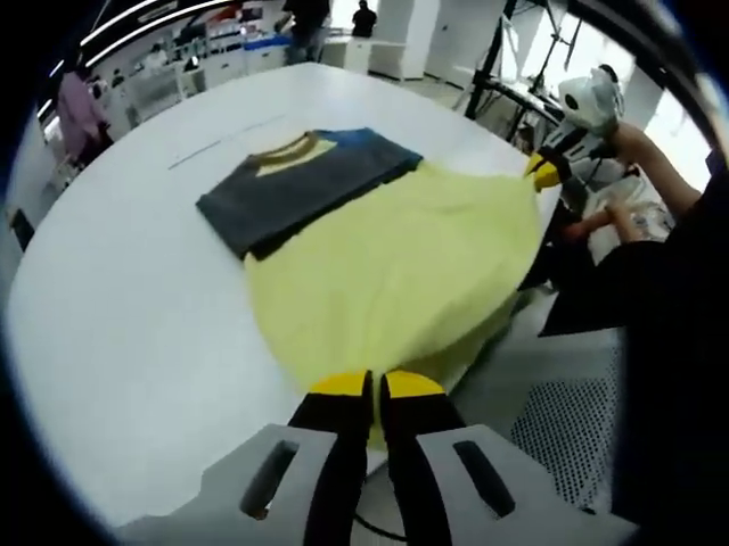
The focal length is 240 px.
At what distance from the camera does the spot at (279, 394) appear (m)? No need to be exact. ~0.18 m.
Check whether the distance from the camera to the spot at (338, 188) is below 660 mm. Yes.
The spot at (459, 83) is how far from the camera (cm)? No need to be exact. ~346 cm.
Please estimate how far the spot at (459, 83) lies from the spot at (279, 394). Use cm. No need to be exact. ~522 cm.
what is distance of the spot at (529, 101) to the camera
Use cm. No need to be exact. ~48 cm.
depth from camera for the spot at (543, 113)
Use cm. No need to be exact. ~46 cm.
